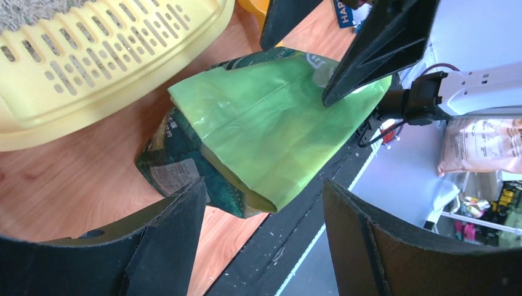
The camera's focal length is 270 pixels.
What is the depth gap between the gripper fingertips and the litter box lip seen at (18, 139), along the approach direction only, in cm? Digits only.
3.9
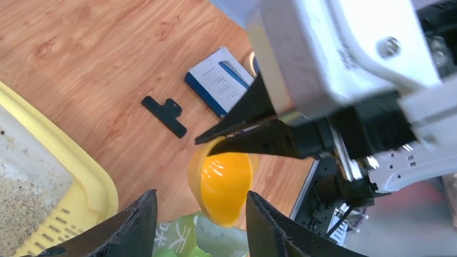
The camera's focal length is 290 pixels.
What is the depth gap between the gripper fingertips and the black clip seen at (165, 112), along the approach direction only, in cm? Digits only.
33.2
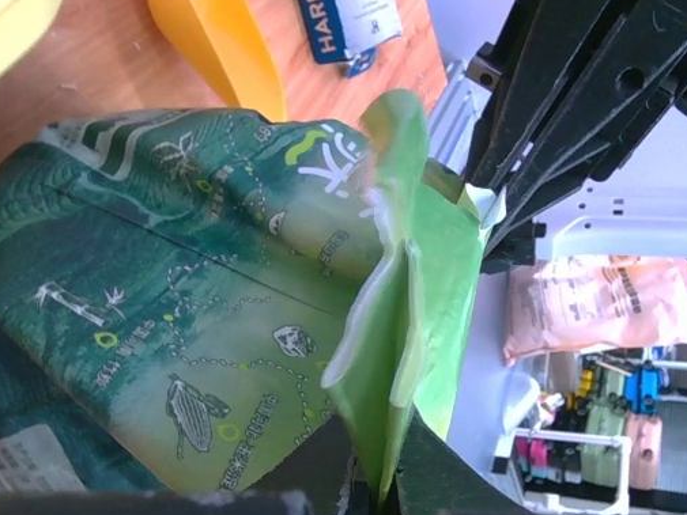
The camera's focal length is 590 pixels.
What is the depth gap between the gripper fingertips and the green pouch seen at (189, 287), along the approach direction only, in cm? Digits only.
3.2
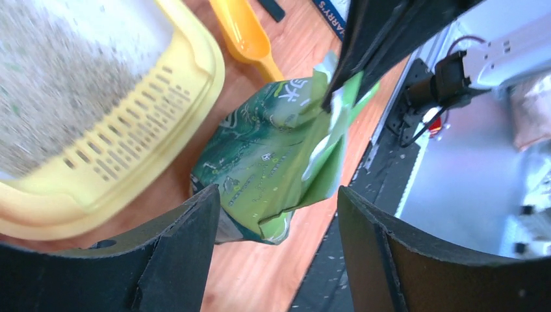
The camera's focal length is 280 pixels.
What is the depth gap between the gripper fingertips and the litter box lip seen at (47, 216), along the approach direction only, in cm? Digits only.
2.8
